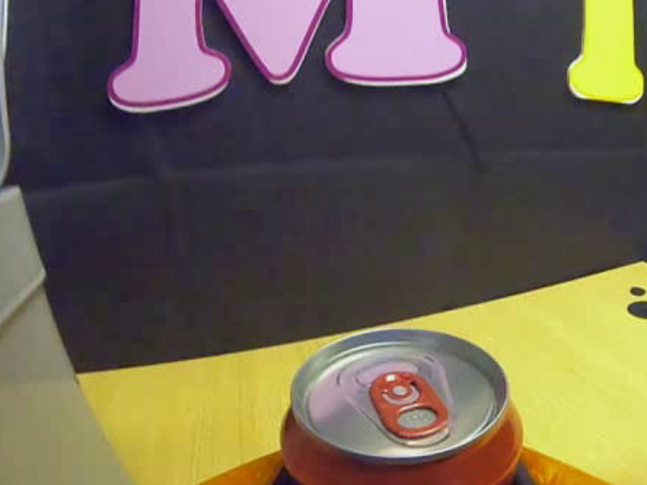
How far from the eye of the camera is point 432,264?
1.782ft

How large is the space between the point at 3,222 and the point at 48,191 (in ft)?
1.027

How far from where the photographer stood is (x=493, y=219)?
20.92 inches

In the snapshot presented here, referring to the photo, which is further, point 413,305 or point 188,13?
point 413,305

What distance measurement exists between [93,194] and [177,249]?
0.112 meters

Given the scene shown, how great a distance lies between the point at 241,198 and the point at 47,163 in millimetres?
214

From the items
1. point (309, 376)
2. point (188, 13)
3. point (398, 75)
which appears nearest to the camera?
point (309, 376)

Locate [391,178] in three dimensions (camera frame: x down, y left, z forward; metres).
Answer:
(-0.078, -0.071, 0.489)

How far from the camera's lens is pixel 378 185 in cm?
49.0

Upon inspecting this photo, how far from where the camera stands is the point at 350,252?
517 mm

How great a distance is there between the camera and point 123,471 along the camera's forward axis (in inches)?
9.13

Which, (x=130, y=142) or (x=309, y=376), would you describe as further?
(x=130, y=142)

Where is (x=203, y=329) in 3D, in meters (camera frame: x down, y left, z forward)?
(0.113, 0.143, 0.523)

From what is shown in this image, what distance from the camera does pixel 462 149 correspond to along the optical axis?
19.23 inches

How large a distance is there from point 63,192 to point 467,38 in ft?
1.504

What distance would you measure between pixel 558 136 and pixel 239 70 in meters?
0.376

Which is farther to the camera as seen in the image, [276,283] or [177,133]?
[276,283]

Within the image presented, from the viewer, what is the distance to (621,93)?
1.602 feet

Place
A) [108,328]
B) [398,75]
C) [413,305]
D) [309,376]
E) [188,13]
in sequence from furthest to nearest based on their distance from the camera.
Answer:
[413,305]
[108,328]
[398,75]
[188,13]
[309,376]

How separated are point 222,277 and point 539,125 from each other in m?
0.414

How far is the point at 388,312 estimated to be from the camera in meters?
0.560

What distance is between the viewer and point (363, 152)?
1.550 feet

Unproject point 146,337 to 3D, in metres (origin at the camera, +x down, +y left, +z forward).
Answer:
(0.122, 0.212, 0.513)
